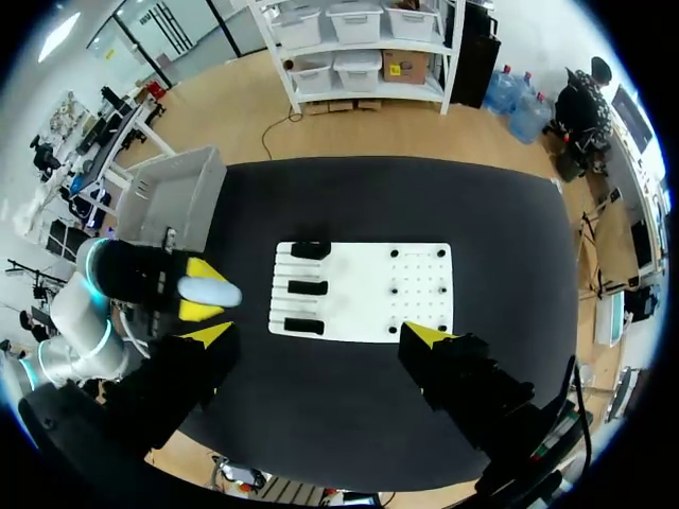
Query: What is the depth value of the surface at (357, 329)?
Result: The depth is 32.4 centimetres.
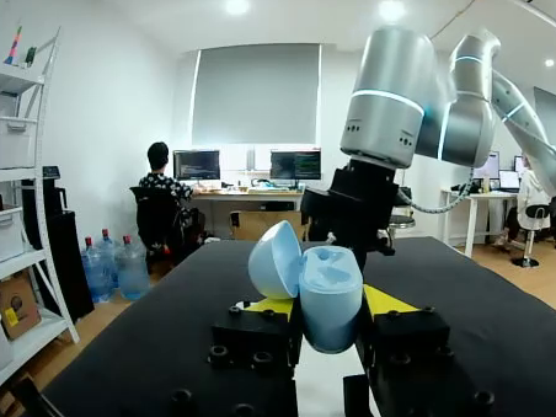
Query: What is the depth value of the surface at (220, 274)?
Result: The depth is 51.5 centimetres.
